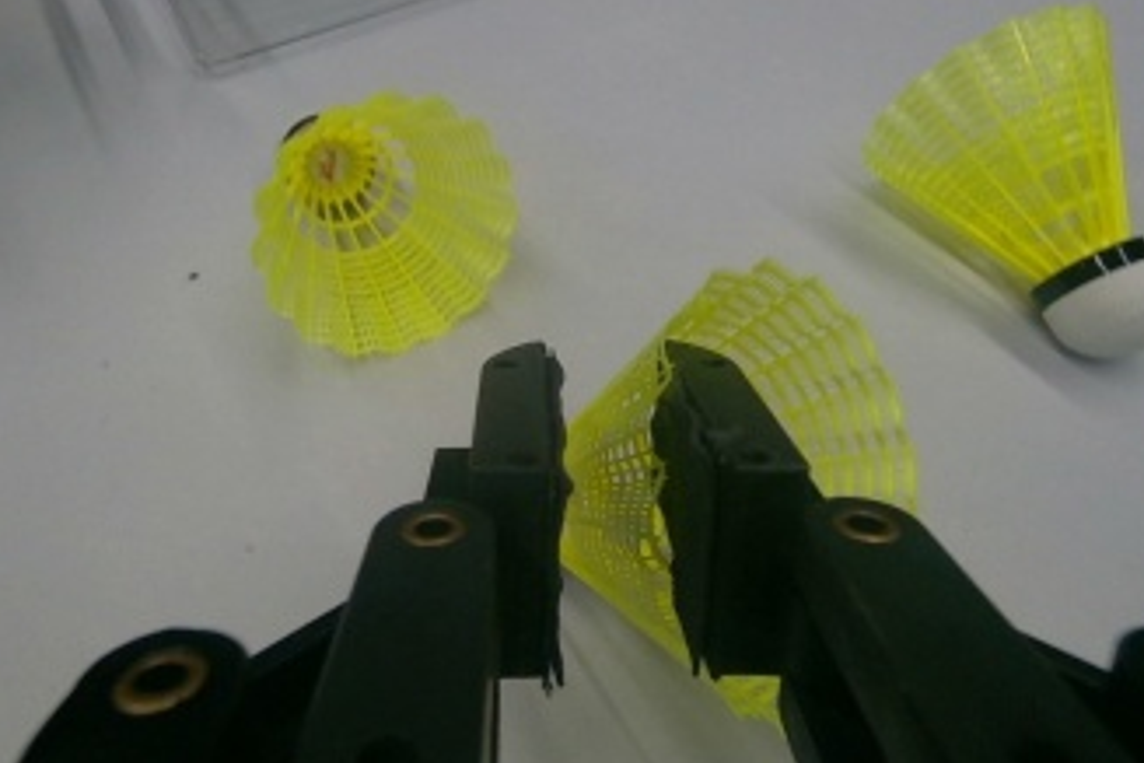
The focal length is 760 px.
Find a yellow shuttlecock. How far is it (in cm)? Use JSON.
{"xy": [995, 141], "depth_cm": 18.8}
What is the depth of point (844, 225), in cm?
22.5
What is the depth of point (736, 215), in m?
0.229
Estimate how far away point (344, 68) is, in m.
0.279
